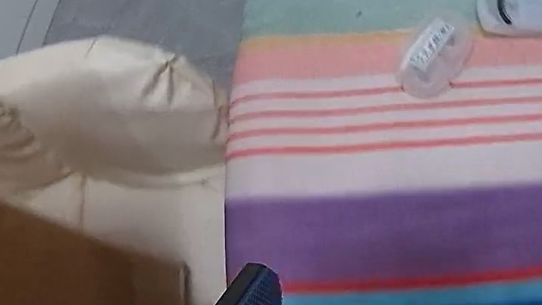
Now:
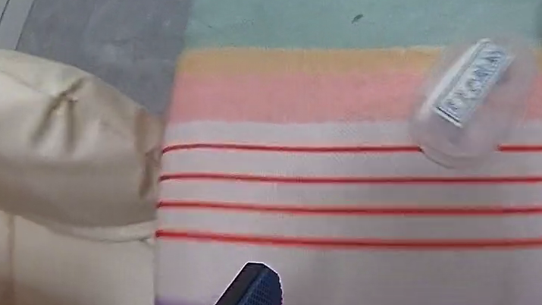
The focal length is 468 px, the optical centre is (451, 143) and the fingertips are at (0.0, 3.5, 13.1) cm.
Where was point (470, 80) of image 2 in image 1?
[430, 44]
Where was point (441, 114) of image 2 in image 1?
[413, 64]
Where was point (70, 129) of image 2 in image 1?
[170, 87]
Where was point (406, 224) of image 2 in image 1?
[395, 133]
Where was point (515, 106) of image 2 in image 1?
[460, 59]
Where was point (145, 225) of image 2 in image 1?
[208, 168]
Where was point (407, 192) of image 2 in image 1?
[395, 114]
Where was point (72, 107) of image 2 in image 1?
[172, 72]
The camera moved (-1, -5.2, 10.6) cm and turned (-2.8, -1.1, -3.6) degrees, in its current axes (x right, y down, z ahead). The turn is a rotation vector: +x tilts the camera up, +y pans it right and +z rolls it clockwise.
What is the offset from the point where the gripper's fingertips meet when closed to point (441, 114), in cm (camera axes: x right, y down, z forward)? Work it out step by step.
Match in image 1: (413, 64)
Lens distortion: small
With the camera's turn undone = (413, 64) rotated by (2.8, 1.1, 3.6) degrees = (428, 38)
Shift in y = 38 − 114 = -76 px
Pixels from centre = 38 − 143 = -105 px
Depth = (focal length × move down − pixels from centre × move ahead) ÷ shift = (468 × (-5.2) − (-105) × 10.6) ÷ (-76) = (-2433.6 − (-1113)) ÷ (-76) = -1320.6 ÷ (-76) = 17.4 cm
Right of the camera = (x − centre x) × depth ÷ focal length = (441 − 451) × 17.4 ÷ 468 = -0.4 cm
Down from the camera = (y − centre y) × depth ÷ focal length = (114 − 143) × 17.4 ÷ 468 = -1.1 cm
Offset = (right, down, depth) − fingertips = (-0.4, -1.1, 17.4) − (0.0, 3.5, 13.1) = (-0.4, -4.6, 4.3) cm
Between the fingers? no
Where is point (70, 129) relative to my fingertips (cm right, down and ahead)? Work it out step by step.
Match in image 1: (170, 87)
Lens distortion: too large to triangulate
Estimated depth ≈ 14.2 cm
Right of the camera ≈ -15.4 cm
Down from the camera ≈ -0.6 cm
Offset = (right, down, depth) − fingertips = (-15.4, -0.6, 14.2) − (0.0, 3.5, 13.1) = (-15.4, -4.1, 1.1) cm
Between the fingers? no
